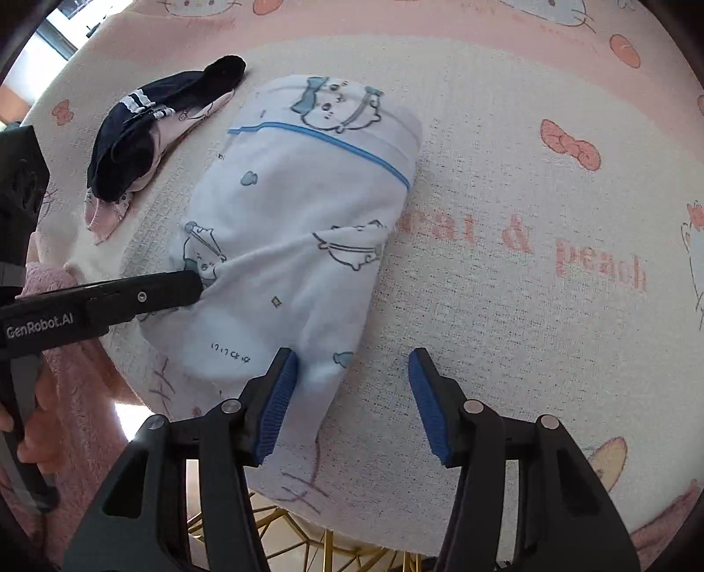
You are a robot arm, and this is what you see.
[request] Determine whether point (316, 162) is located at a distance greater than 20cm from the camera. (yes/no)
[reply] no
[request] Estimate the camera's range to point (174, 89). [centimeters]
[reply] The distance between the lens and point (174, 89) is 18.3cm.
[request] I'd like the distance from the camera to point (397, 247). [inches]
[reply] The z-distance from the camera to point (397, 247) is 5.6in.
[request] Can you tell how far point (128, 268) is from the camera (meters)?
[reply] The estimated depth of point (128, 268) from the camera is 0.187m.
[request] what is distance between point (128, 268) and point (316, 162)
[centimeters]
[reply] A string stretched from point (128, 268) to point (316, 162) would measure 20.5cm.
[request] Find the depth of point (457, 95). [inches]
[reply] The distance from the camera to point (457, 95) is 6.2in.
